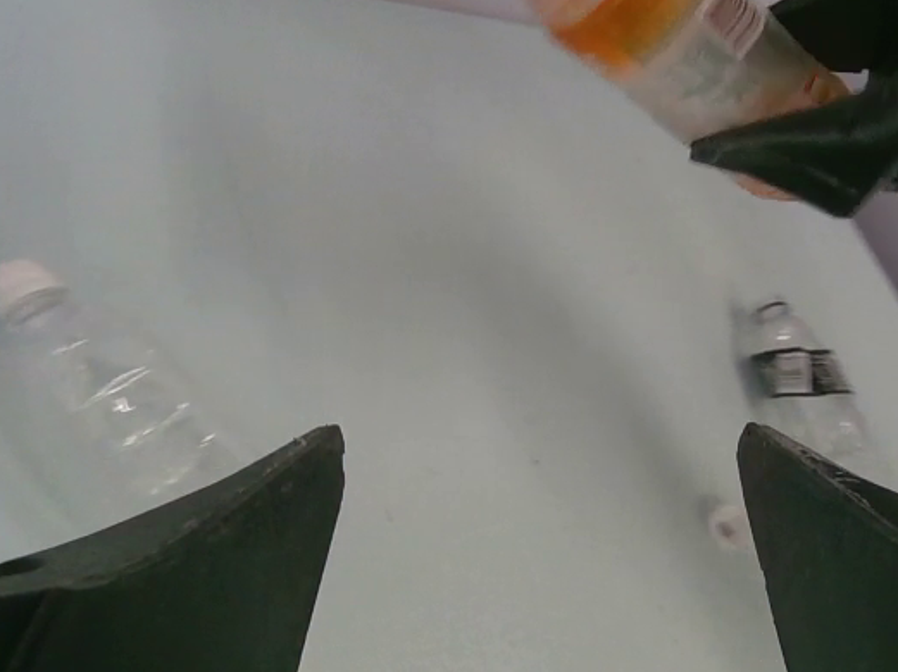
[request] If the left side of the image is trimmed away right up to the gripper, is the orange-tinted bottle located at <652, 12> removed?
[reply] No
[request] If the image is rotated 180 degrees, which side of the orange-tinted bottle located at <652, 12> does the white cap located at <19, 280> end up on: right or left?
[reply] Right
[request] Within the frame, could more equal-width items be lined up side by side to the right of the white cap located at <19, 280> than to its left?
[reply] Yes
